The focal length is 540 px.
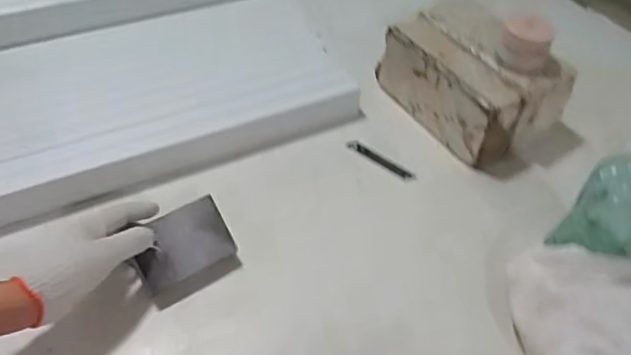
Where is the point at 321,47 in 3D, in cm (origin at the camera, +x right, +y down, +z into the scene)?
(0.8, -19.1, 79.8)

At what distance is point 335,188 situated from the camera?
667 mm

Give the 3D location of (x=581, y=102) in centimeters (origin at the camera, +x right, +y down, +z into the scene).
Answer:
(52.3, -14.8, 106.5)

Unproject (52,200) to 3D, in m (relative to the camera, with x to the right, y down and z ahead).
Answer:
(-0.298, 0.026, 0.614)

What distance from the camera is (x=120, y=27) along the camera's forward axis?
802 millimetres

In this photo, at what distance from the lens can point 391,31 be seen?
742 mm

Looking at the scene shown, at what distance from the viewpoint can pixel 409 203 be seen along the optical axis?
26.25 inches

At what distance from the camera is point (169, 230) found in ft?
1.821

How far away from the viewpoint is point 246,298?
56.7 cm

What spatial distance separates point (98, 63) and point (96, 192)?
22.4cm

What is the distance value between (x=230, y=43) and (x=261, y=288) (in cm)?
42.9

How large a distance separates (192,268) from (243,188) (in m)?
0.129

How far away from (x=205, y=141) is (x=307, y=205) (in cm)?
14.8

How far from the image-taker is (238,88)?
724 millimetres

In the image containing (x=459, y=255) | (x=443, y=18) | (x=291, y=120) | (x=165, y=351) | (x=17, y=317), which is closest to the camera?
(x=17, y=317)

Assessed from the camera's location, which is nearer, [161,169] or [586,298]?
[586,298]

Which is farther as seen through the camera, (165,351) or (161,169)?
(161,169)

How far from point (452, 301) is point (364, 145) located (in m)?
0.236

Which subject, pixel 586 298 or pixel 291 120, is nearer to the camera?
pixel 586 298

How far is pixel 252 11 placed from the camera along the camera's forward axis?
0.873 metres

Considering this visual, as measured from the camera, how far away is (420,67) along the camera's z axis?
2.341 feet

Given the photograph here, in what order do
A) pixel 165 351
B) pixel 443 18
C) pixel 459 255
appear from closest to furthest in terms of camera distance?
pixel 165 351 → pixel 459 255 → pixel 443 18

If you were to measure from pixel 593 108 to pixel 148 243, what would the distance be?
89.4 centimetres
